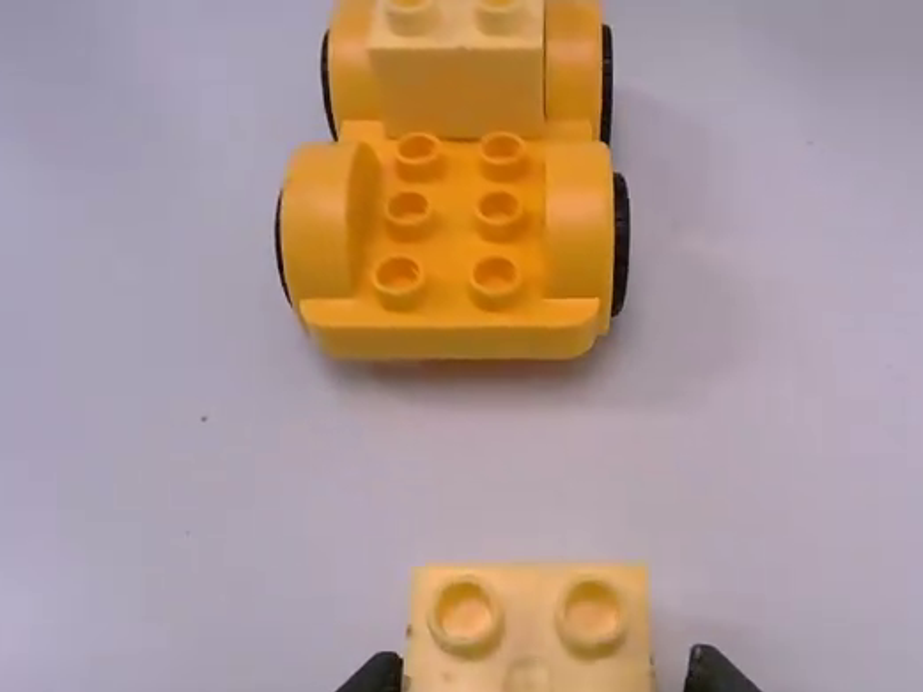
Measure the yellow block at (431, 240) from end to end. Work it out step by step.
Physical size ≈ 5.4 cm
Endpoints: (282, 240), (613, 240)
Apparent size = 613 - 282 = 331 px
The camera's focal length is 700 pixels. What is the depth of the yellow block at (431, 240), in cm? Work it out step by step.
Depth = focal length × physical size / apparent size = 700 × 5.4 / 331 = 11.4 cm
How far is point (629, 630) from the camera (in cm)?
8.9
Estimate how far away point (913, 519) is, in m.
0.119
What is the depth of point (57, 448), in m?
0.128
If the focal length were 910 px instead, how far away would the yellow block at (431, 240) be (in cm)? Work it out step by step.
Depth = focal length × physical size / apparent size = 910 × 5.4 / 331 = 14.8 cm
